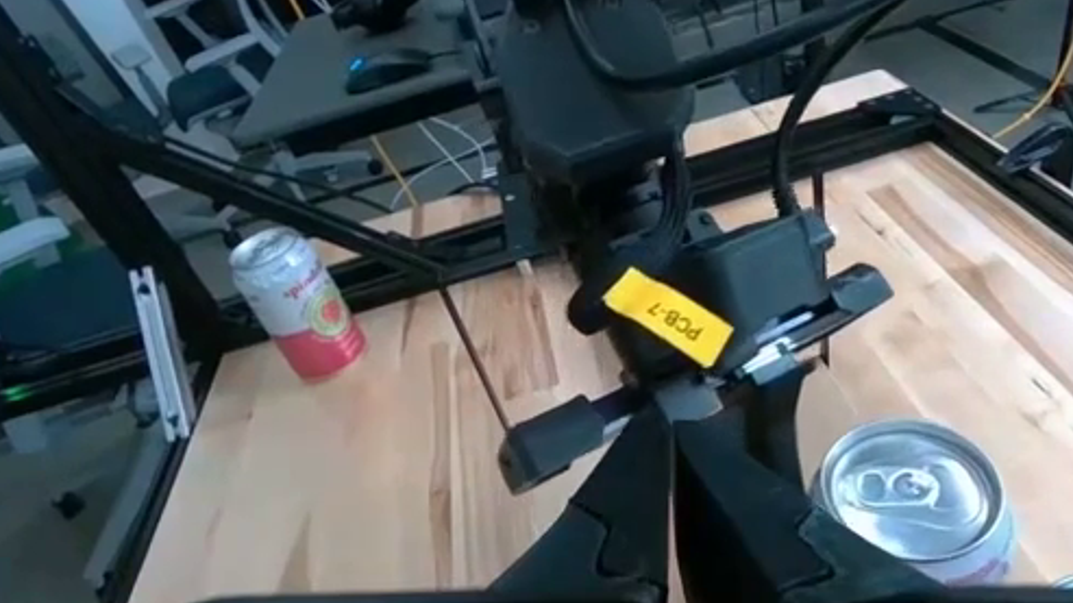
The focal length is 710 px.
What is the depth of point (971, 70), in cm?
261.6
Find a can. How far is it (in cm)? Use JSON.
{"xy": [286, 286], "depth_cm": 55.2}
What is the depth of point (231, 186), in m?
0.590
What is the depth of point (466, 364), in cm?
58.8
